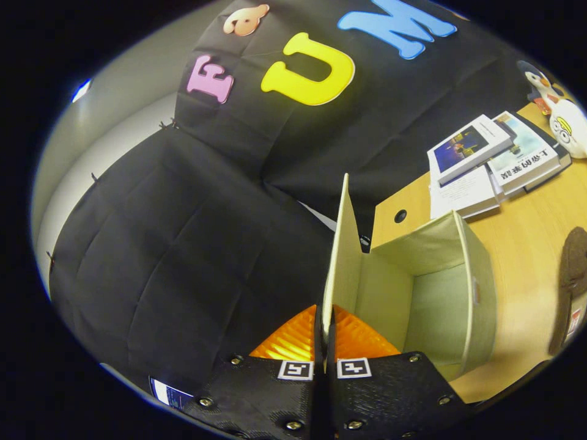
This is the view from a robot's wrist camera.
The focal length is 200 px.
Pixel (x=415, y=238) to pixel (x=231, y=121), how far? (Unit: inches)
approximately 29.8 in

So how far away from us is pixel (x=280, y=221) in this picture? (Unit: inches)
approximately 32.3 in

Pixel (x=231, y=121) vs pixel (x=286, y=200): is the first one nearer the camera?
yes

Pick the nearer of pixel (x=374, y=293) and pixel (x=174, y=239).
pixel (x=374, y=293)

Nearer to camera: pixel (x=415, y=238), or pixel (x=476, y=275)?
pixel (x=476, y=275)

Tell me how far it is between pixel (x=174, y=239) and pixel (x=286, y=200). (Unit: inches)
approximately 19.9 in

